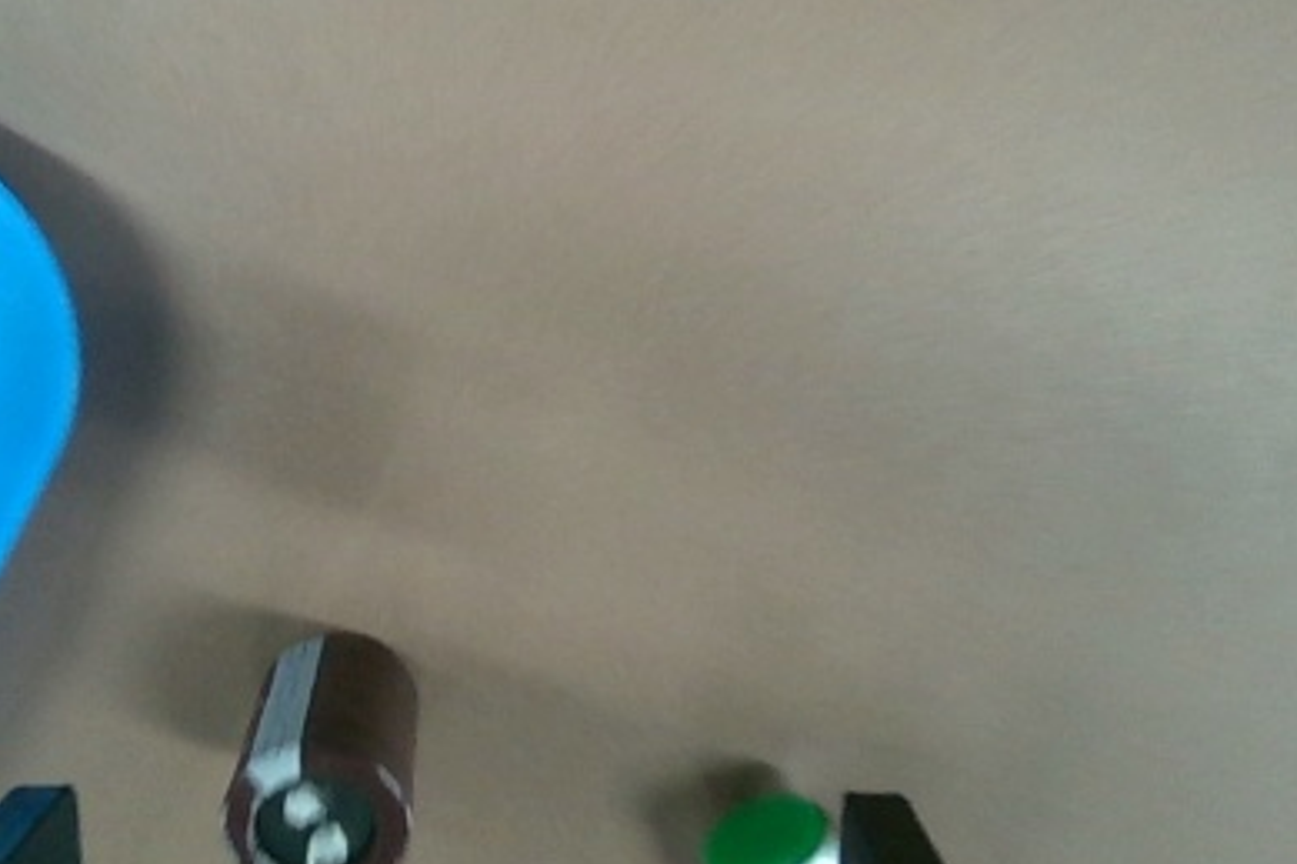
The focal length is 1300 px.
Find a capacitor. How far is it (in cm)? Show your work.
Pixel: (318, 798)
Opposite edges: (241, 760), (410, 770)
Apparent size = sqrt((410 - 241)^2 + (770 - 760)^2) = 169 px
Real size ≈ 2.7 cm
Distance from the camera = focal length * real size / apparent size = 1300 * 2.7 / 169 = 20.8 cm
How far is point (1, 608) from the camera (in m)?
0.24
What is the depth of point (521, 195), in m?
0.22
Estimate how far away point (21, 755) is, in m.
0.24
